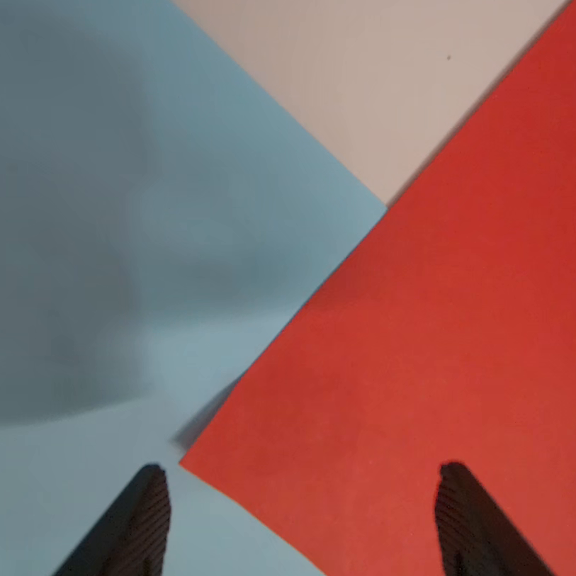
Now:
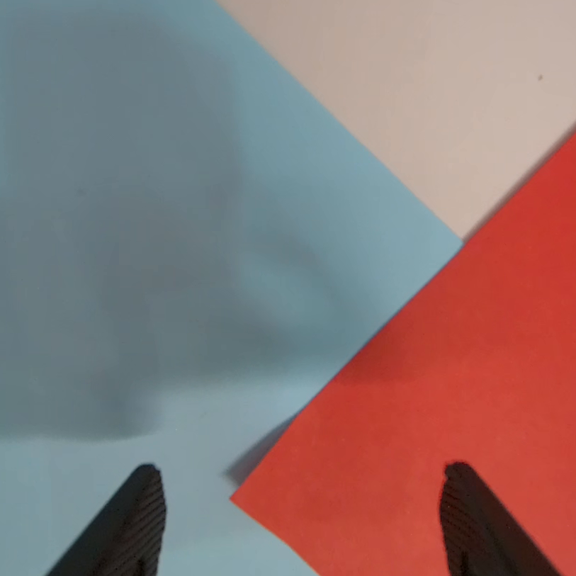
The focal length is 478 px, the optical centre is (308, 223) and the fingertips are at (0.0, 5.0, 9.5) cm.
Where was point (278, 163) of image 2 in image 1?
[211, 135]
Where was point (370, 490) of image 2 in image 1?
[312, 442]
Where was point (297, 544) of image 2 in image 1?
[245, 500]
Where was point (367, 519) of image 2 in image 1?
[310, 469]
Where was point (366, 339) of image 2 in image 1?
[303, 301]
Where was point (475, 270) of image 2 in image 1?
[398, 233]
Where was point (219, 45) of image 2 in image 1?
[151, 20]
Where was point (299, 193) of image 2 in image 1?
[233, 163]
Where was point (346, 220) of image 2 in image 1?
[279, 189]
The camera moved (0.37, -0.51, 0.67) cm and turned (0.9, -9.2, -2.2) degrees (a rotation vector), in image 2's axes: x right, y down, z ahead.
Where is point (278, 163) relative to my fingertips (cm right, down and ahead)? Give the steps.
Match in image 1: (211, 135)
Lens distortion: small, but non-square pixels can throw off triangulation
Estimated depth ≈ 10.5 cm
Right of the camera = (x − centre x) × depth ÷ focal length = (278 − 308) × 10.5 ÷ 478 = -0.7 cm
Down from the camera = (y − centre y) × depth ÷ focal length = (163 − 223) × 10.5 ÷ 478 = -1.3 cm
Offset = (right, down, depth) − fingertips = (-0.7, -1.3, 10.5) − (0.0, 5.0, 9.5) = (-0.7, -6.3, 1.0) cm
Is that point where the fingertips would close? no
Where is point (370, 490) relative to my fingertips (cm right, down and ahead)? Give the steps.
Match in image 1: (312, 442)
Lens distortion: small
With the camera's turn undone = (312, 442) rotated by (-0.9, 9.2, 2.2) degrees = (381, 456)
Parallax in y = 456 − 490 = -34 px
Pixels from centre = 456 − 223 = 233 px
Depth = (focal length × move down − pixels from centre × move ahead) ÷ parallax = (478 × (-0.51) − 233 × 0.67) ÷ (-34) = (-243.78 − 156.11) ÷ (-34) = -399.89 ÷ (-34) = 11.8 cm
Right of the camera ≈ 1.5 cm
Down from the camera ≈ 6.2 cm
Offset = (right, down, depth) − fingertips = (1.5, 6.2, 11.8) − (0.0, 5.0, 9.5) = (1.5, 1.2, 2.3) cm
Is that point where the fingertips would close? no
